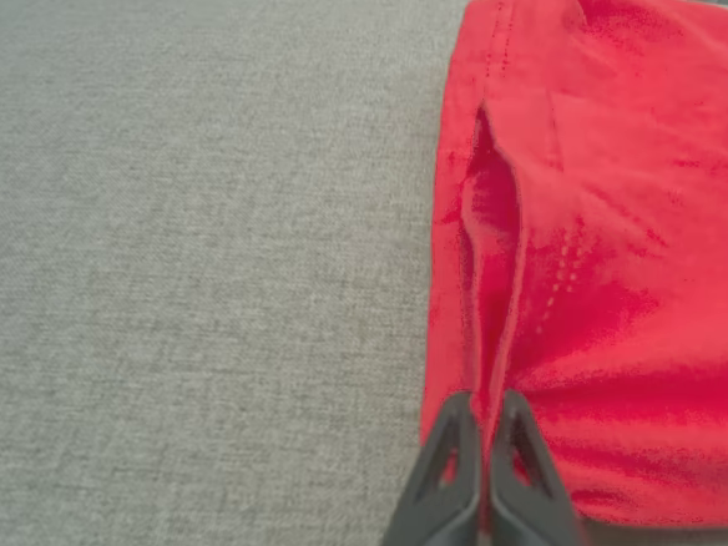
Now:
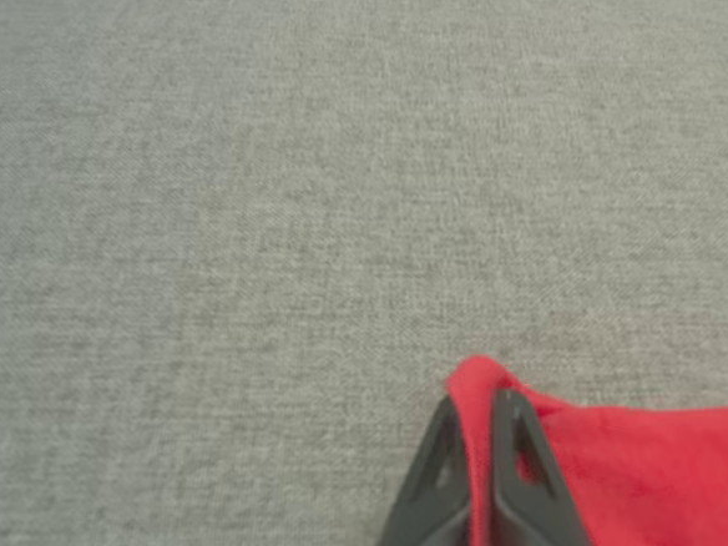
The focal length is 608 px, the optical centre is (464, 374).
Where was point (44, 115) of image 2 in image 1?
[213, 59]
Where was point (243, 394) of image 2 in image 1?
[332, 188]
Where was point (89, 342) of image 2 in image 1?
[243, 161]
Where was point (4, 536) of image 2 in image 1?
[194, 236]
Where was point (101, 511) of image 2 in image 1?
[249, 229]
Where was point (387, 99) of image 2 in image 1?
[432, 59]
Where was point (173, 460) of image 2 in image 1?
[290, 212]
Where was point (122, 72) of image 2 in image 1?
[262, 40]
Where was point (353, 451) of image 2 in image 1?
[393, 215]
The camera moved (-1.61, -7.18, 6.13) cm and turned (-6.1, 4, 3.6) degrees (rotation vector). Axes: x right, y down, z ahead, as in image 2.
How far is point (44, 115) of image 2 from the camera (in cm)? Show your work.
In image 1: (213, 59)
Lens distortion: too large to triangulate
Depth by eye ≈ 14.1 cm
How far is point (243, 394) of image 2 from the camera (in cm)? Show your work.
In image 1: (332, 188)
Lens distortion: small
Without the rotation = (332, 188) rotated by (6.1, -4, -3.6) degrees = (266, 121)
Disparity in y = 121 - 394 = -273 px
Pixels from centre = 121 - 374 = -253 px
Depth = (focal length × move down - pixels from centre × move ahead) / disparity = (608 × (-7.18) - (-253) × 6.13) / (-273) = (-4365.44 - (-1550.89)) / (-273) = -2814.55 / (-273) = 10.3 cm
